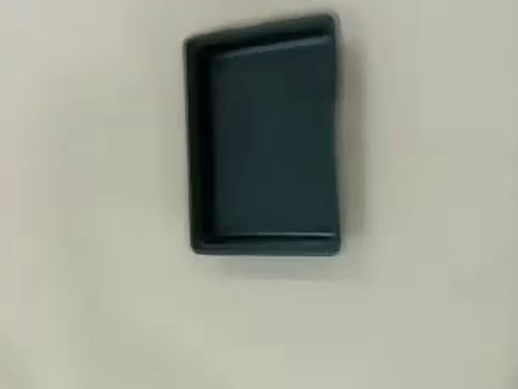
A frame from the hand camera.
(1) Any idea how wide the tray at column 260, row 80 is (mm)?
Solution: Around 125 mm, I'd say.
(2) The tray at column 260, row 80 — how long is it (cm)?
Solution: Looks like 18.9 cm.
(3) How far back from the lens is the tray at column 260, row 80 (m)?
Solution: Estimated at 0.500 m.
